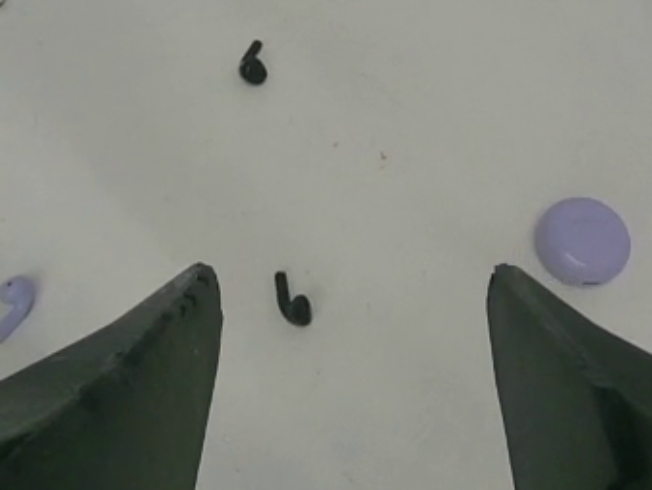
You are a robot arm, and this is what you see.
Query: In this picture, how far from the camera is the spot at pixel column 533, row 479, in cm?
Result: 11.3 cm
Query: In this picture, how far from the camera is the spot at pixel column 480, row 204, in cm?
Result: 41.6 cm
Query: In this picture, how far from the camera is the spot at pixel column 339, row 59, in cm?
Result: 45.4 cm
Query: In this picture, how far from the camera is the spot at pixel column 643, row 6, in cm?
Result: 49.4 cm
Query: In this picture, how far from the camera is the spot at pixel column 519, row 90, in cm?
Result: 45.4 cm
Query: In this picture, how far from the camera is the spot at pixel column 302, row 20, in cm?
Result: 46.6 cm
